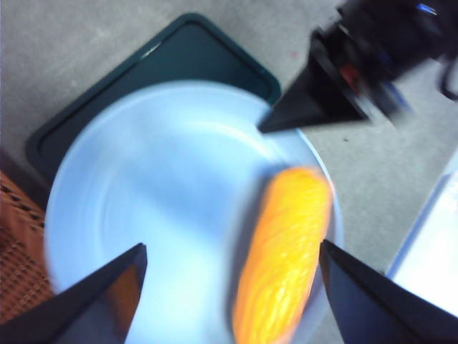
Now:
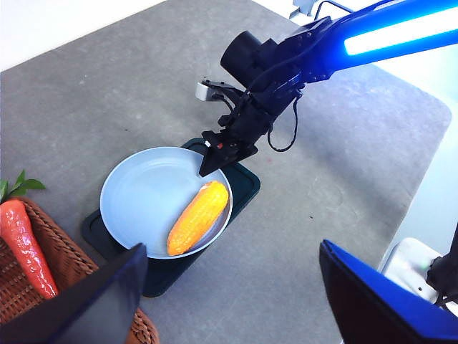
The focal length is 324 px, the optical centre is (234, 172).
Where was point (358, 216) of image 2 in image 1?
[407, 139]
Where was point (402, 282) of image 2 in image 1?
[451, 226]
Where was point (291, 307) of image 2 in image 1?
hidden
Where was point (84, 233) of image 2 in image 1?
[31, 156]
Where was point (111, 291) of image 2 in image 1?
on the gripper
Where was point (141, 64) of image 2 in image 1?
out of view
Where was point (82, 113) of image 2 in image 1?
out of view
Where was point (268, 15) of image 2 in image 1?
out of view
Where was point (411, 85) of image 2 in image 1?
out of view
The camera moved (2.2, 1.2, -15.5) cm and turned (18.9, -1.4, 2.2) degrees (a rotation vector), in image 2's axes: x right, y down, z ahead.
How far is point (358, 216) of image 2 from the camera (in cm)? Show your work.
In image 1: (407, 139)
Lens distortion: small
Corrected for the turn = (407, 139) rotated by (-18.9, 1.4, -2.2) degrees = (421, 240)
Shift in x = 421 - 358 = 63 px
Pixels from centre = 421 - 234 = 187 px
Depth = (focal length × move right - pixels from centre × move ahead) / shift = (324 × 2.2 - 187 × (-15.5)) / 63 = (712.8 - (-2898.5)) / 63 = 3611.3 / 63 = 57.3 cm
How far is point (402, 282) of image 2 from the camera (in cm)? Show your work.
In image 1: (451, 226)
Lens distortion: small
Corrected for the turn = (451, 226) rotated by (-18.9, 1.4, -2.2) degrees = (494, 339)
Shift in x = 494 - 402 = 92 px
Pixels from centre = 494 - 234 = 260 px
Depth = (focal length × move right - pixels from centre × move ahead) / shift = (324 × 2.2 - 260 × (-15.5)) / 92 = (712.8 - (-4030)) / 92 = 4742.8 / 92 = 51.6 cm
